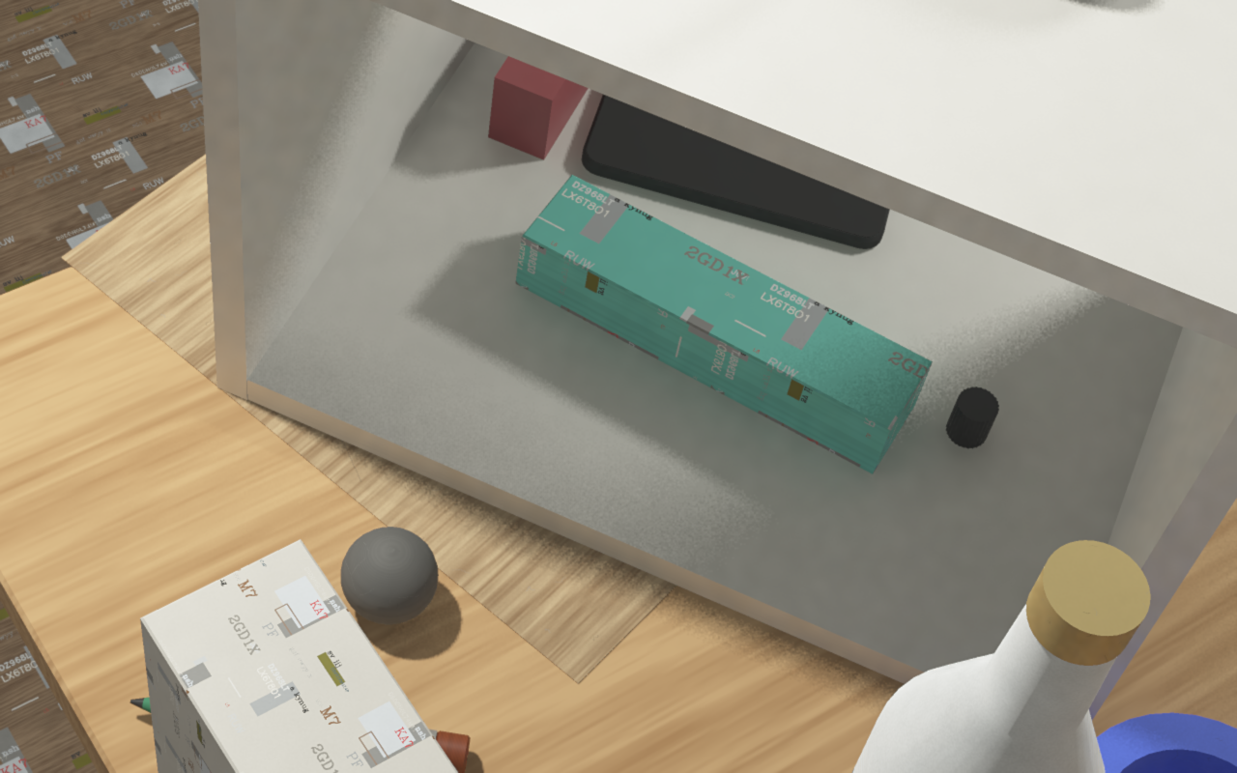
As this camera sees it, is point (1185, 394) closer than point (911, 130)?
No

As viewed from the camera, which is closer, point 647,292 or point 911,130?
point 911,130

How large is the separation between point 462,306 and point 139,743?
0.245m

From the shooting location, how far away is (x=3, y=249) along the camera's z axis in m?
2.123

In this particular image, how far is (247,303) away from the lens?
91.1 cm

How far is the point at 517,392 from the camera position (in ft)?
3.165

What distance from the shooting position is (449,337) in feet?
3.207

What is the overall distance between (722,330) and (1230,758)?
273mm

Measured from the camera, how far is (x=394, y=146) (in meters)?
1.023

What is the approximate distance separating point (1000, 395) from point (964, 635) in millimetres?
128

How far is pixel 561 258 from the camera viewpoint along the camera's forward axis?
0.967 meters

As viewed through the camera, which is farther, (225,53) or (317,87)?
(317,87)

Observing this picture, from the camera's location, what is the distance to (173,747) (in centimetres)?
72.8

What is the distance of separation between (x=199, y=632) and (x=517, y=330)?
1.079ft

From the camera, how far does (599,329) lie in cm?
99.0

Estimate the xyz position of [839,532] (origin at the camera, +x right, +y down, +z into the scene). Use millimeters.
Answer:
(94, 63, 943)

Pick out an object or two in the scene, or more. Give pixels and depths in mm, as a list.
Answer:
- box (721, 323): 955 mm

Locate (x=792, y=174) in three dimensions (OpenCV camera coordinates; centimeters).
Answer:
(8.3, -10.1, 104.7)
